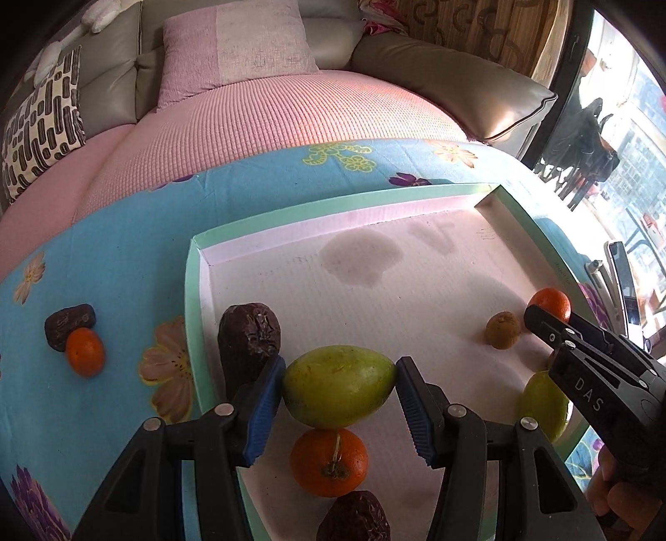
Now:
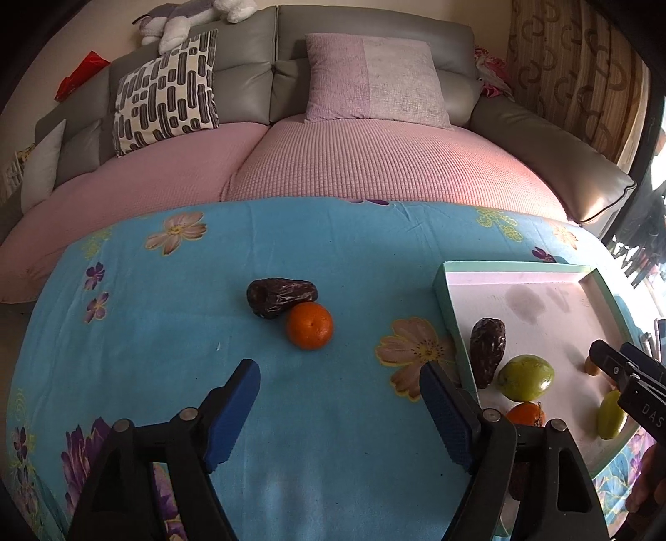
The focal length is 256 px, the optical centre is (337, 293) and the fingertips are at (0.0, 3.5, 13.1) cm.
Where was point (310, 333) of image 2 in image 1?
[78, 362]
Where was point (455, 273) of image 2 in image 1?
[221, 245]
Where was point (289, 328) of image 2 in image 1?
[69, 360]
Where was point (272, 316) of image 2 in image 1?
[63, 348]
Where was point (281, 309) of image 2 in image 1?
[64, 341]
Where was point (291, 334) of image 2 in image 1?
[72, 365]
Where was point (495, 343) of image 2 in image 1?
[234, 345]
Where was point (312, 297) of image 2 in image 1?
[88, 319]
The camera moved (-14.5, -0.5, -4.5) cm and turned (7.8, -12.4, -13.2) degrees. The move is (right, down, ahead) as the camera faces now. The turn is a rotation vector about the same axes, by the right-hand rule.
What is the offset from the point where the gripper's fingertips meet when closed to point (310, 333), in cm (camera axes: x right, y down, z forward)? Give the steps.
Match in image 1: (78, 362)
Lens distortion: too large to triangulate
Depth by eye ≈ 18.2 cm
Right of the camera = (x - centre x) × depth / focal length = (310 - 337) × 18.2 / 256 = -1.9 cm
Down from the camera = (y - centre y) × depth / focal length = (333 - 293) × 18.2 / 256 = 2.8 cm
From the fingertips = (right, down, depth) - fingertips = (-1.9, 2.8, 18.2) - (0.0, 3.5, 13.1) = (-1.9, -0.7, 5.1) cm
Between the fingers? no
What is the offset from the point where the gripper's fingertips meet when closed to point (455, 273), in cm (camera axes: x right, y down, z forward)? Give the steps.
Match in image 1: (221, 245)
Lens distortion: too large to triangulate
Depth by eye ≈ 22.2 cm
Right of the camera ≈ 11.0 cm
Down from the camera ≈ -1.9 cm
From the fingertips = (right, down, depth) - fingertips = (11.0, -1.9, 22.2) - (0.0, 3.5, 13.1) = (11.0, -5.4, 9.1) cm
Between the fingers? no
